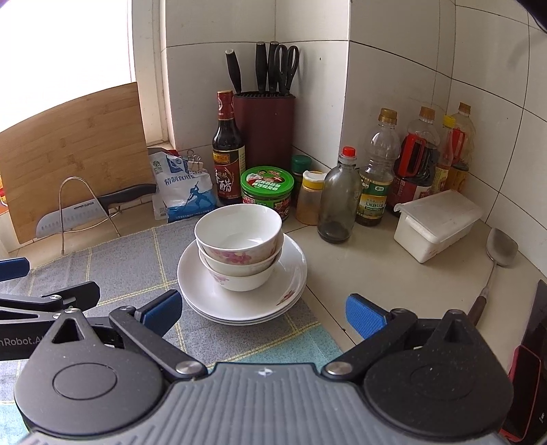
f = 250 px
need distance the point at (x=182, y=40) to the green-lidded jar near (x=267, y=192)
No need to be exact. Reply in plain English.
Just about 38 cm.
Locate a knife block with one point.
(x=265, y=130)
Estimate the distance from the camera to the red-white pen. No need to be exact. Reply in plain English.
I'd need a view that shows the red-white pen, and this one doesn't.
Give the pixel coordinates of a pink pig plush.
I can't find the pink pig plush in this picture.
